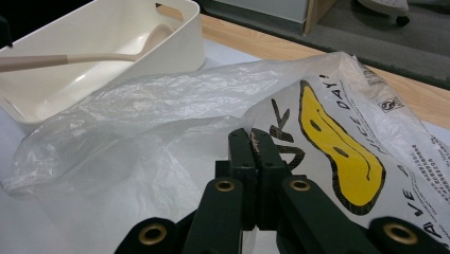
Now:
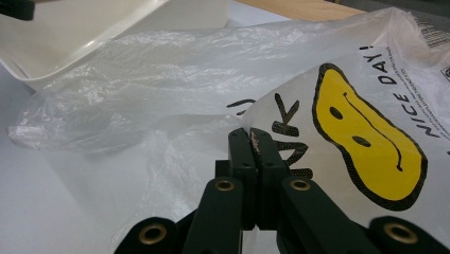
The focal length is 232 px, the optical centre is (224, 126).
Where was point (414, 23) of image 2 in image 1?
[357, 66]
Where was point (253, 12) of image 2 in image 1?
[227, 51]
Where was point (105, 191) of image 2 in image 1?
[97, 219]
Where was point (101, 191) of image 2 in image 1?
[93, 220]
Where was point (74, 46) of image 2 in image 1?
[63, 82]
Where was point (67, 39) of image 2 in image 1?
[57, 77]
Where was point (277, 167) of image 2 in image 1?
on the gripper
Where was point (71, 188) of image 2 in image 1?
[64, 219]
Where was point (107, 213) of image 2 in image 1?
[99, 240]
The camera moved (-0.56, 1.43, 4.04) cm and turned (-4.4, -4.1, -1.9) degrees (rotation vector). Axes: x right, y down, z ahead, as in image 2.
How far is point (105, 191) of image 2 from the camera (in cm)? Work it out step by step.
In image 1: (97, 219)
Lens distortion: small
Corrected for the turn = (97, 219) rotated by (4.4, 4.1, 1.9) degrees = (118, 192)
Parallax in x = 118 - 105 = 13 px
Pixels from centre = 118 - 224 = -106 px
Depth = (focal length * move right - pixels from centre * move ahead) / parallax = (232 * (-0.56) - (-106) * 4.04) / 13 = (-129.92 - (-428.24)) / 13 = 298.32 / 13 = 22.9 cm
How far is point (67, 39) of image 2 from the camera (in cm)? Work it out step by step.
In image 1: (57, 77)
Lens distortion: small
Corrected for the turn = (57, 77) rotated by (4.4, 4.1, 1.9) degrees = (80, 56)
Parallax in y = 56 - 39 = 17 px
Pixels from centre = 56 - 126 = -70 px
Depth = (focal length * move down - pixels from centre * move ahead) / parallax = (232 * 1.43 - (-70) * 4.04) / 17 = (331.76 - (-282.8)) / 17 = 614.56 / 17 = 36.2 cm
